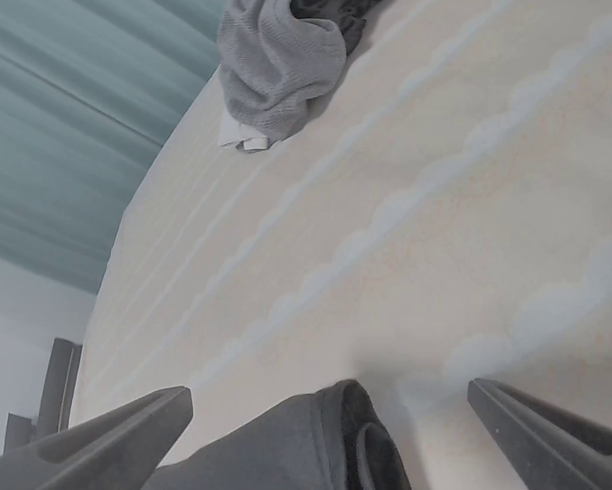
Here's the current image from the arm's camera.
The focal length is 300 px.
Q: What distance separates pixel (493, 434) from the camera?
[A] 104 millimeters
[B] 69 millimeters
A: B
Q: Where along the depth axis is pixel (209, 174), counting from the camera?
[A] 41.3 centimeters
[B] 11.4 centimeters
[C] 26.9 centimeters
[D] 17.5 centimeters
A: A
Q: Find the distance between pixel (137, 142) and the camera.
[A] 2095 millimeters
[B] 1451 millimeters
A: B
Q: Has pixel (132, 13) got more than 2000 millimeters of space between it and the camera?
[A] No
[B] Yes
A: A
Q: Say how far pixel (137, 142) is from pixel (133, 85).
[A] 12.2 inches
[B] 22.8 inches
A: A
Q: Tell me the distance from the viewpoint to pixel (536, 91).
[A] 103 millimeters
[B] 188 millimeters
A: A
